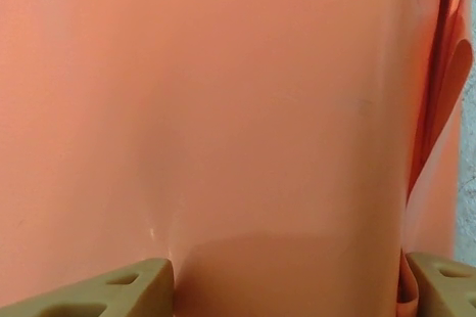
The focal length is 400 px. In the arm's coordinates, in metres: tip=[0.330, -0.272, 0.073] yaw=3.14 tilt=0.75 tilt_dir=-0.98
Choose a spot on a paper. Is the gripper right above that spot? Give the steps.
Paper: at (266, 110)
Going straight down, the gripper lands at: (285, 272)
Error right in the picture ≈ 0.001 m
Error up in the picture ≈ 0.037 m
Picture right, in the arm's axes = (cos(yaw), sin(yaw)) = (cos(3.14), sin(3.14)) = (-1.000, 0.002)
Picture up, in the arm's axes = (-sin(yaw), cos(yaw)) = (-0.002, -1.000)
Move = error right × picture right + error up × picture up = 0.001 × (-1.000, 0.002) + 0.037 × (-0.002, -1.000) = (-0.001, -0.037) m
New position = tip + move = (0.330, -0.272) + (-0.001, -0.037) = (0.329, -0.309) m
Distance to move = √((-0.001)² + (-0.037)²) = 0.037 m
Lined up (within 0.02 m)? 0.037 ≥ 0.02, so no
